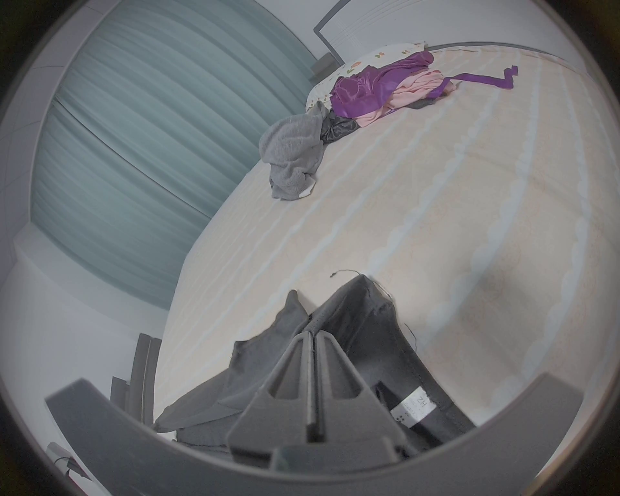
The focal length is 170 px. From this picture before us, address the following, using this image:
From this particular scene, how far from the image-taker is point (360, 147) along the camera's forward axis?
0.280m

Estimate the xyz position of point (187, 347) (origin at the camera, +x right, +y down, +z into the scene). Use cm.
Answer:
(-34.5, 28.1, 36.4)

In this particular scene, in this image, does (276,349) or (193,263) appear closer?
(276,349)

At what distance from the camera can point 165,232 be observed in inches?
52.91

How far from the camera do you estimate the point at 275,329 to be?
18.6 centimetres

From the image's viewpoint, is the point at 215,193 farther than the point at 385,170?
Yes

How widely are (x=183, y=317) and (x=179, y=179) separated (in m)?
1.252

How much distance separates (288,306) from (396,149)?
268 mm

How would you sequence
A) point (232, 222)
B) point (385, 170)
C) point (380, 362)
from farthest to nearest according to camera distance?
point (232, 222) → point (385, 170) → point (380, 362)

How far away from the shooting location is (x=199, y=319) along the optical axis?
38.8 cm

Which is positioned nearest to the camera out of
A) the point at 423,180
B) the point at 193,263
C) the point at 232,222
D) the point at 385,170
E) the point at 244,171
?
the point at 423,180

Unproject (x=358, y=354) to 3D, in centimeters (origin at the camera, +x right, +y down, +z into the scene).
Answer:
(3.9, 8.4, 11.7)

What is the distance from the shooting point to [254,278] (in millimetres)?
291

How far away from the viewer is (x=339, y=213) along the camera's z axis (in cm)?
22.8

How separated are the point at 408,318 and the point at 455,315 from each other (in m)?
0.036

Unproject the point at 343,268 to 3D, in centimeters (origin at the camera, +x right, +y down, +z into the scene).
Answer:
(3.6, 2.2, 18.1)

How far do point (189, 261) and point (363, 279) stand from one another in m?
1.268

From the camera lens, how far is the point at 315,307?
177 millimetres

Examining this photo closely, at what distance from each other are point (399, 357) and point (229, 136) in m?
1.595

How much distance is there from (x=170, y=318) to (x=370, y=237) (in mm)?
1033

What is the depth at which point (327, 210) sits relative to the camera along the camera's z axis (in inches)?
9.77

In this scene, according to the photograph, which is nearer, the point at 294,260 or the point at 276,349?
the point at 276,349

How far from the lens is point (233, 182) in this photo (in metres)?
1.356
